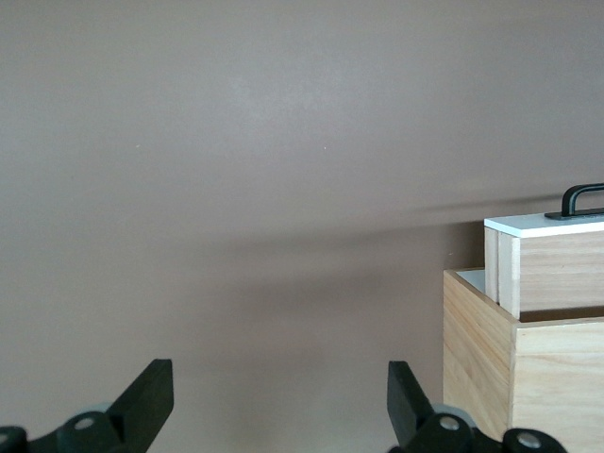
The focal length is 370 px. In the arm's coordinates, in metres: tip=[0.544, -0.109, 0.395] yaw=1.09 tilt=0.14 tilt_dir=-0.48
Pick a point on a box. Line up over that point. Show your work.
Box: pixel (531, 372)
Spot straight below the gripper: (298, 212)
Error right in the image ≈ 0.255 m
Error up in the image ≈ -0.145 m
Image right, in the arm's axes = (cos(yaw), sin(yaw)) = (cos(1.09), sin(1.09)) = (0.462, 0.887)
Image up, in the arm's axes = (-sin(yaw), cos(yaw)) = (-0.887, 0.462)
Move = error right × image right + error up × image up = 0.255 × (0.462, 0.887) + (-0.145) × (-0.887, 0.462) = (0.246, 0.159) m
New position = tip + move = (0.544, -0.109) + (0.246, 0.159) = (0.790, 0.050) m
Distance to move = √(0.246² + 0.159²) = 0.293 m
Lined up to begin with (within 0.02 m)? 0.293 ≥ 0.02, so no
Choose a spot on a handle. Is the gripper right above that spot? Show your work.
Handle: pixel (569, 198)
Spot straight below the gripper: (298, 212)
Error right in the image ≈ 0.321 m
Error up in the image ≈ 0.034 m
Image right, in the arm's axes = (cos(yaw), sin(yaw)) = (cos(1.09), sin(1.09)) = (0.462, 0.887)
Image up, in the arm's axes = (-sin(yaw), cos(yaw)) = (-0.887, 0.462)
Move = error right × image right + error up × image up = 0.321 × (0.462, 0.887) + 0.034 × (-0.887, 0.462) = (0.118, 0.300) m
New position = tip + move = (0.544, -0.109) + (0.118, 0.300) = (0.662, 0.191) m
Distance to move = √(0.118² + 0.300²) = 0.322 m
Lined up (within 0.02 m)? 0.322 ≥ 0.02, so no
